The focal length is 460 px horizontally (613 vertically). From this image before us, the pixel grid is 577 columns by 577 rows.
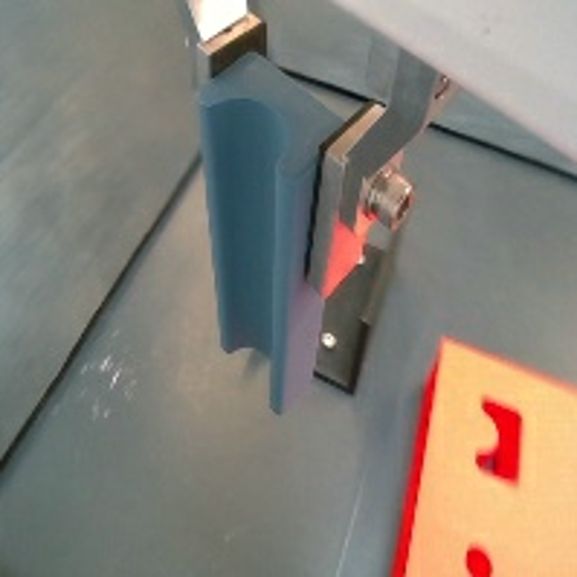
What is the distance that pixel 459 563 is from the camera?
26.6 centimetres

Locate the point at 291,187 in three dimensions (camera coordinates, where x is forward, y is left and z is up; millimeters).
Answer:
(113, -1, 19)

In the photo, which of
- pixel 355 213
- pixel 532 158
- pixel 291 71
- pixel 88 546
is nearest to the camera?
pixel 355 213

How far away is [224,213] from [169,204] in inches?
13.09

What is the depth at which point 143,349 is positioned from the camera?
0.38 m

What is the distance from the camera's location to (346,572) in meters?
0.31

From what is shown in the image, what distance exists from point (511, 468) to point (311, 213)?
241 mm

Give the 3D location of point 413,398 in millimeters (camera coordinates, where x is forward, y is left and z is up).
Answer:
(373, -100, -67)

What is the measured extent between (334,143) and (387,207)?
1.7 cm

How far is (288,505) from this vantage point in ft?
1.07

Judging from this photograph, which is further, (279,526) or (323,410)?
(323,410)

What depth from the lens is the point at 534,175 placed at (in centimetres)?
50.3

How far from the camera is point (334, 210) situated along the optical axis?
4.55 inches

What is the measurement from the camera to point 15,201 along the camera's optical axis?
35.6 cm

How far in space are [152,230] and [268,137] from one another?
339 mm

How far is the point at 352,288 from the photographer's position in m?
0.41

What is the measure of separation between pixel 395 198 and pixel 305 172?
22mm

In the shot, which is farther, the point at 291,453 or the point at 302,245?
the point at 291,453

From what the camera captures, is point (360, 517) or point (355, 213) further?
point (360, 517)

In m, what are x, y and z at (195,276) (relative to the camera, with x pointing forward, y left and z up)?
(0.424, 0.088, 0.008)

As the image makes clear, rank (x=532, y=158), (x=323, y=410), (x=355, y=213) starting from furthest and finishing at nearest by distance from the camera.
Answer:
1. (x=532, y=158)
2. (x=323, y=410)
3. (x=355, y=213)

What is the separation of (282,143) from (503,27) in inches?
2.67

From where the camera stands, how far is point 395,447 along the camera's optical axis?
0.35 meters
